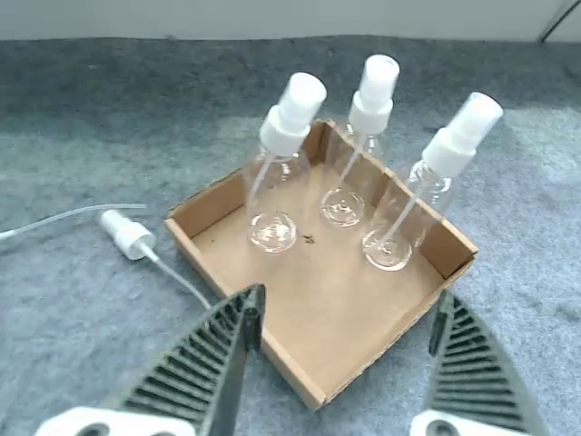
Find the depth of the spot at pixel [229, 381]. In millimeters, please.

94 mm

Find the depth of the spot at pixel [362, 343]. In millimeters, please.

284 mm

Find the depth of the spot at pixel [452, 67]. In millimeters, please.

447 mm

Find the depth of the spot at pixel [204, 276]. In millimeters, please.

275 mm

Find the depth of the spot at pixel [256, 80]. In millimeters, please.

407 mm

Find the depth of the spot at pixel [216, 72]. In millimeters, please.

406 mm

